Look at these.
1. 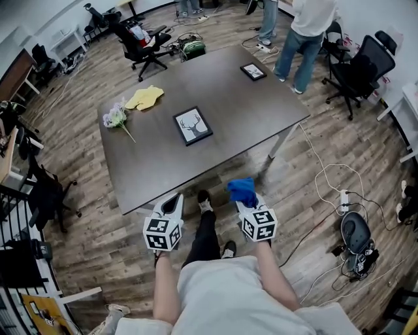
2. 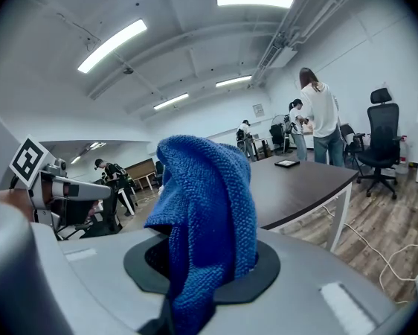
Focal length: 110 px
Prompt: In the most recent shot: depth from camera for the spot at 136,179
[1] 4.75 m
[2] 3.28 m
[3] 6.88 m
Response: [1]

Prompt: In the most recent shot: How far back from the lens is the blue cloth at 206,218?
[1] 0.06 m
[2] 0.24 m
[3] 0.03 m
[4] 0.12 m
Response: [1]

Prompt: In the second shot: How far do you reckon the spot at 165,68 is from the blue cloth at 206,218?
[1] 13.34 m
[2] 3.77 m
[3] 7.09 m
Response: [2]

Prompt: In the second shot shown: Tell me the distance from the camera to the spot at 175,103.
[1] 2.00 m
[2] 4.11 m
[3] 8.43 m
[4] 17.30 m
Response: [2]

